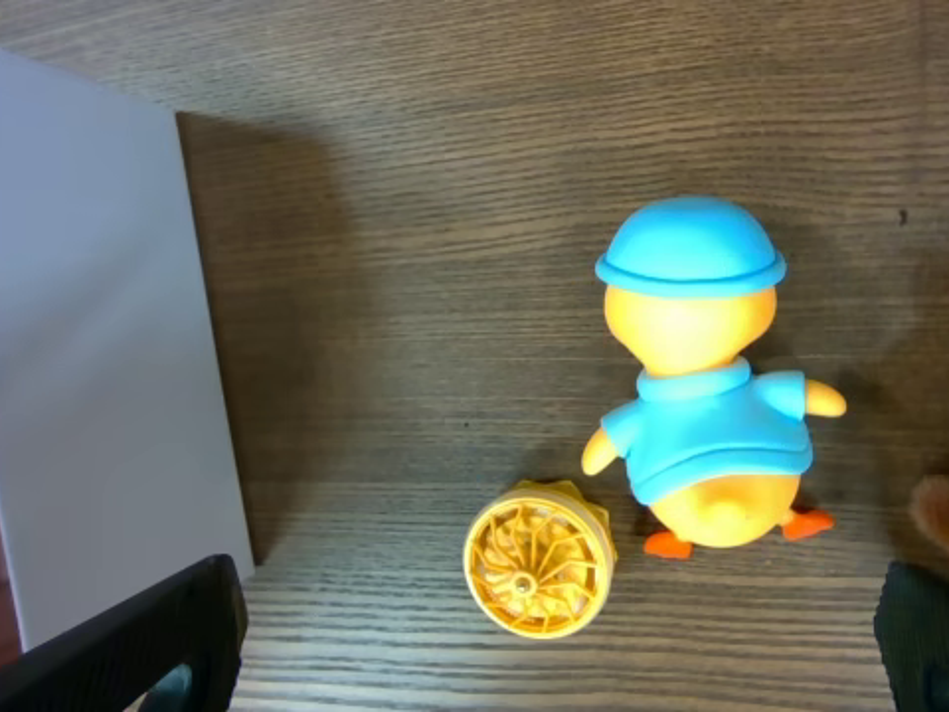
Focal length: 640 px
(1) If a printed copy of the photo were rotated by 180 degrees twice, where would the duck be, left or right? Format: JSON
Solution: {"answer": "right"}
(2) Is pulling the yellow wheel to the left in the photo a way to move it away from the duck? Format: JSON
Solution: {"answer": "yes"}
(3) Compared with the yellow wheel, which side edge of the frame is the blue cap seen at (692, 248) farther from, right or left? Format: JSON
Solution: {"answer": "left"}
